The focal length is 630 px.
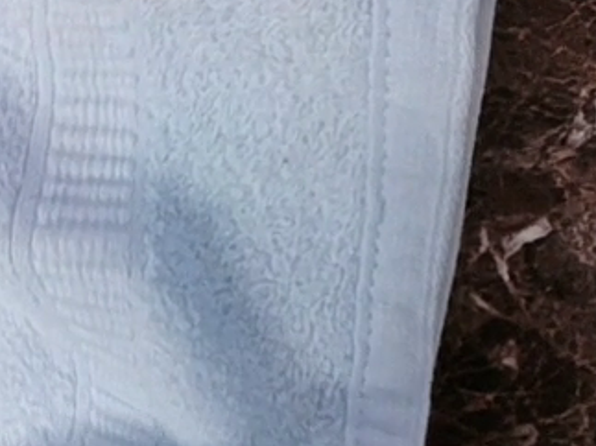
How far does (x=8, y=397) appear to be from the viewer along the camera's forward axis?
0.133 meters

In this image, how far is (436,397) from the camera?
0.128m

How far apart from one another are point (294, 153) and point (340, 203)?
0.042 ft

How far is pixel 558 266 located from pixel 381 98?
0.164 ft

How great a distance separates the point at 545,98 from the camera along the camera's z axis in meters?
0.120

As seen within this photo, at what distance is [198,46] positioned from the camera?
0.118 m

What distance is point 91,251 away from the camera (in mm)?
125

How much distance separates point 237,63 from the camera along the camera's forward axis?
11.8 centimetres

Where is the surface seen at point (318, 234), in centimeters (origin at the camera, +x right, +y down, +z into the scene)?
(0.4, 0.2, 12.0)

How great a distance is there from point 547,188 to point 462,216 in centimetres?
2.0

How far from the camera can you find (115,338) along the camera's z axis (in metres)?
0.126

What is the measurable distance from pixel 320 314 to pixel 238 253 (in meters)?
0.020

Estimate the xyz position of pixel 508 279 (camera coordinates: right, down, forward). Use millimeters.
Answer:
(43, 11, 124)

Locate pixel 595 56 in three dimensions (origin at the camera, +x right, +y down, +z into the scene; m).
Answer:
(0.060, -0.036, 0.118)

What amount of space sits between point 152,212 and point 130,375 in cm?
3.5

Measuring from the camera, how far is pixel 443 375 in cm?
12.7

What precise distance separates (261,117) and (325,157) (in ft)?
0.047

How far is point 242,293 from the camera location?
0.123 m
